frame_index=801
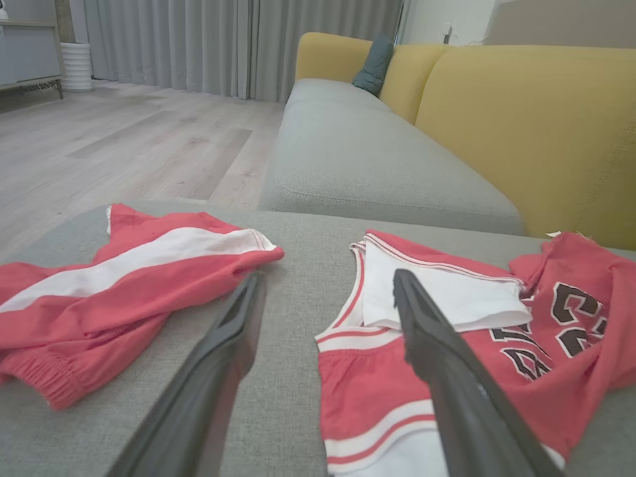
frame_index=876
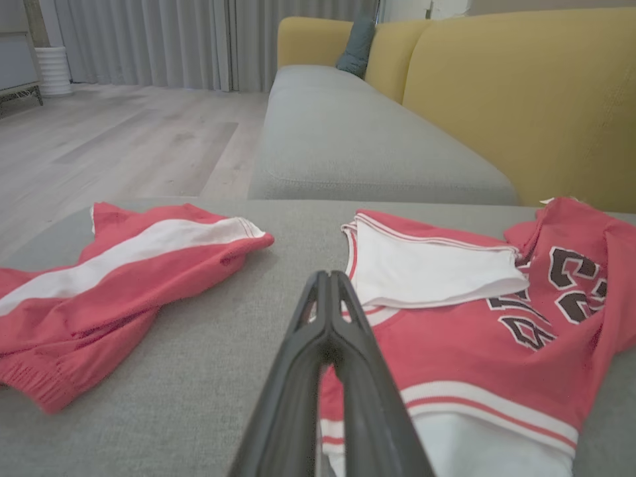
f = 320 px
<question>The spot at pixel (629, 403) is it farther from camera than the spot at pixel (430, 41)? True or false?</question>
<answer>False.</answer>
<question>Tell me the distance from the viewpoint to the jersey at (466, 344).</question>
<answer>19.5 cm.</answer>
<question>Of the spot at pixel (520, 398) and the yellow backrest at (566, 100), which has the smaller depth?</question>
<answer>The spot at pixel (520, 398).</answer>
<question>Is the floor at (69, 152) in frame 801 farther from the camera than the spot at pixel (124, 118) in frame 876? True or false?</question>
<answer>False.</answer>
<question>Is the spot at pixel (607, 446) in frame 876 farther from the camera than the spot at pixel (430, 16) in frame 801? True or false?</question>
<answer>False.</answer>
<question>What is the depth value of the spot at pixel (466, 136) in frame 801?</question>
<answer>103.4 cm.</answer>
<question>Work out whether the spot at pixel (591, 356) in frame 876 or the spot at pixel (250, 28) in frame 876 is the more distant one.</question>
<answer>The spot at pixel (250, 28) in frame 876.</answer>
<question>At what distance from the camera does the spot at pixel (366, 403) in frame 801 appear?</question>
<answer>19.2 cm.</answer>
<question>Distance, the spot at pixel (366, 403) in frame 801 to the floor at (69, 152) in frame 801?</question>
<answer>186.7 cm.</answer>
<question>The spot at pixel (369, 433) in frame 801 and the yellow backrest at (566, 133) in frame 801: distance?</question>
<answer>74.1 cm.</answer>
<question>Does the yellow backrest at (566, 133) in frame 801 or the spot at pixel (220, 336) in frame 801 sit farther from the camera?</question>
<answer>The yellow backrest at (566, 133) in frame 801.</answer>
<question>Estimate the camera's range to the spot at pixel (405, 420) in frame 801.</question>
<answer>16.9 cm.</answer>
